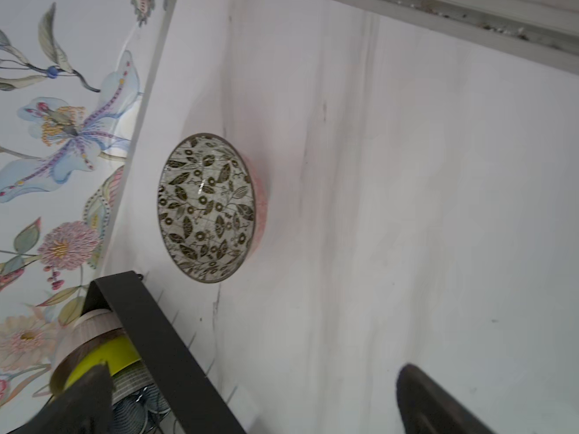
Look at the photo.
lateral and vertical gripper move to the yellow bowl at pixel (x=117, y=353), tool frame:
13.8 centimetres to the left, 17.6 centimetres down.
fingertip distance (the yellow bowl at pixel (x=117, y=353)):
27.4 centimetres.
